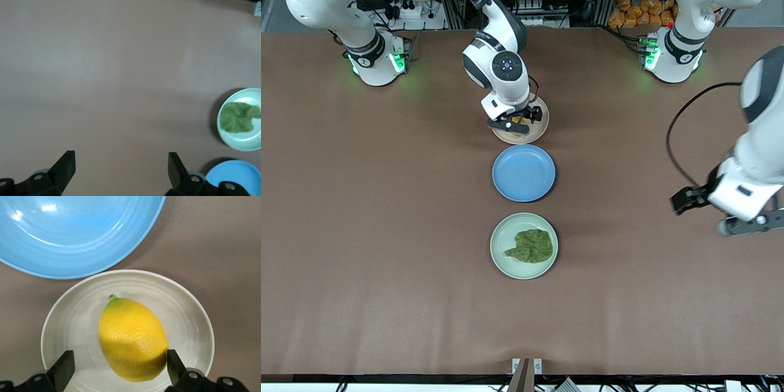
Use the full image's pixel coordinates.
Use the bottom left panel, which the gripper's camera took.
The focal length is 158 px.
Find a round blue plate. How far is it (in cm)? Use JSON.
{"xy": [77, 233], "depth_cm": 15.8}
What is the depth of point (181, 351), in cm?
18.6
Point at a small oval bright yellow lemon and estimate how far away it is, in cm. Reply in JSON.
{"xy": [132, 338], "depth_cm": 13.9}
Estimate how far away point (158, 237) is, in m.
0.16
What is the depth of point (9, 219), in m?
0.15
